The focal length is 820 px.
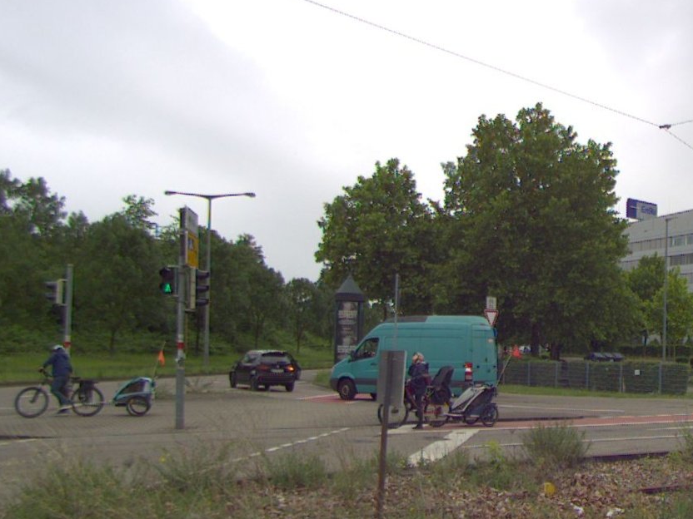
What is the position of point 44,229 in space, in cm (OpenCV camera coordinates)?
(-2204, -185, 6876)

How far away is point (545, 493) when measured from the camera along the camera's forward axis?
316 inches

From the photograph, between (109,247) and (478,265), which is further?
(109,247)

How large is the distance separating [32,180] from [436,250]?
33561 millimetres

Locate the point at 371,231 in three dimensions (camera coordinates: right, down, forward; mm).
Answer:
(1735, -1710, 53739)

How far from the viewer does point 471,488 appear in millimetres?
8362

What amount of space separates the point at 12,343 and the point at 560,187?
39008mm

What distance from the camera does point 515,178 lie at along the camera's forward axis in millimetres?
53951

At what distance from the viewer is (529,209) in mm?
45945

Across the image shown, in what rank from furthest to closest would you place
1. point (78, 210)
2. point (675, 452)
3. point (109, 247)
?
point (78, 210) → point (109, 247) → point (675, 452)

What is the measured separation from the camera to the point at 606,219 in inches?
1749

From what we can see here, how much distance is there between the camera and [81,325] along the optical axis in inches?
2971

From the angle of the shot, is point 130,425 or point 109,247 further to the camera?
point 109,247

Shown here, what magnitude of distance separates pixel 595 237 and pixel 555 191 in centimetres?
435

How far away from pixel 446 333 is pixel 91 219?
186 feet

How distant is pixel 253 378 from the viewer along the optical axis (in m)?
33.6

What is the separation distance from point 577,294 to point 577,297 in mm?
183

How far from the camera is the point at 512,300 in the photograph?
48386mm

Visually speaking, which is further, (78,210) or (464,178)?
(78,210)

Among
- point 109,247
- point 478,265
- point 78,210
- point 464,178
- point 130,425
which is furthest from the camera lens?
point 78,210

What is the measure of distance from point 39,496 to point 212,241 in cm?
7444

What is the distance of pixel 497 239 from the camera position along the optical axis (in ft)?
148

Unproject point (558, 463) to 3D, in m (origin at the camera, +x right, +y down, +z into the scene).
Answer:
(2.33, 2.17, 8.72)
